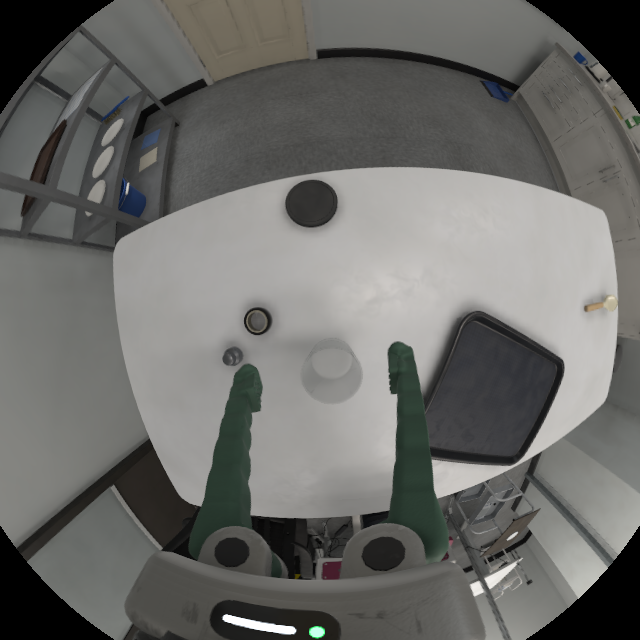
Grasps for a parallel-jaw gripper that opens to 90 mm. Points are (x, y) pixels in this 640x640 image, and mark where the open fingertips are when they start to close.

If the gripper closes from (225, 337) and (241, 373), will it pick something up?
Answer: Yes

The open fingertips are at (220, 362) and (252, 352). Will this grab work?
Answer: Yes

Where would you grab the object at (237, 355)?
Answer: [[224, 336], [244, 374]]

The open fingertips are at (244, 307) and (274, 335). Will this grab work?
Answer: Yes

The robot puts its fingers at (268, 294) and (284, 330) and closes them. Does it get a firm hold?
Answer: No

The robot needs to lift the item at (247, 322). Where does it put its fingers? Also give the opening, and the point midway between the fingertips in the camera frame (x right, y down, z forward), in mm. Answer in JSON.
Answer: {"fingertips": [[254, 301], [265, 339]], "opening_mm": 66, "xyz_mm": [-100, 1, 374]}

